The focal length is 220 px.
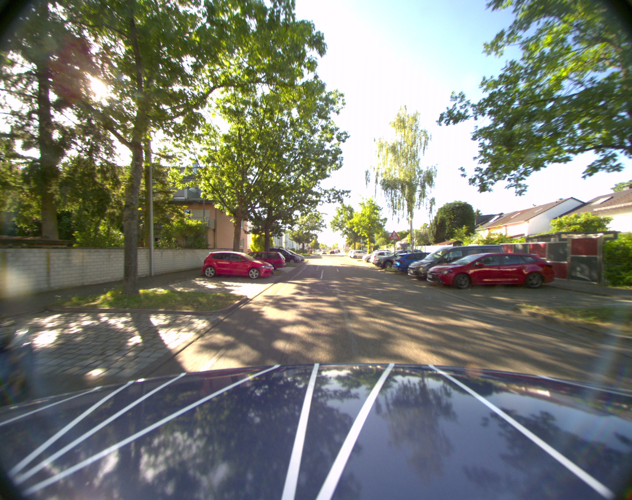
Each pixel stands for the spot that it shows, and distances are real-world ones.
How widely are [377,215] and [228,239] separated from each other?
21540 millimetres

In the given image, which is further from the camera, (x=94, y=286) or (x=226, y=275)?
(x=226, y=275)

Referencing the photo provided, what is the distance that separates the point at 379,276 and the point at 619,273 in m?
9.88

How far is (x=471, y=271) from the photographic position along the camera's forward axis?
8.94 m

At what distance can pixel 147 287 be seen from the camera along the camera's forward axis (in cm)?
900

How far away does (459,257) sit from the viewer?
11445mm

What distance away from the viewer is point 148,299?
6.83m

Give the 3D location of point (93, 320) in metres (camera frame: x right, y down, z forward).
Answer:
(-5.34, 1.63, 5.31)

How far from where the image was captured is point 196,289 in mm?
9293

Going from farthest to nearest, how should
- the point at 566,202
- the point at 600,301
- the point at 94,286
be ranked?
the point at 566,202
the point at 94,286
the point at 600,301

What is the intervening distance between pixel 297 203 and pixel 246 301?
16.8 m

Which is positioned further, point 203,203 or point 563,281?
point 203,203

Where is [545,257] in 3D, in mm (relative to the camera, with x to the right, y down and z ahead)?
(11590, 251, 11272)

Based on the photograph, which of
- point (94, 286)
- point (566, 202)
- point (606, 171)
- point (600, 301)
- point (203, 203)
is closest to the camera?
point (606, 171)

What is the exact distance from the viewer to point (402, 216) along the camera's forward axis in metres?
18.5

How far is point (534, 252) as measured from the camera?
38.8 feet

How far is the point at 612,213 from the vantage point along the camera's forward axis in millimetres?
23203

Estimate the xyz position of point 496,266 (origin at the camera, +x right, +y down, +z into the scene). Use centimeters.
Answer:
(734, 58, 908)

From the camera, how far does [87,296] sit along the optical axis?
7.42 m

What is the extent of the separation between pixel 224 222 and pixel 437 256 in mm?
23416

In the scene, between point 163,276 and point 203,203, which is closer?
point 163,276

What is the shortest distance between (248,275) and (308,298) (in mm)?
5521

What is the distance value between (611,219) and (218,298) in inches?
1503
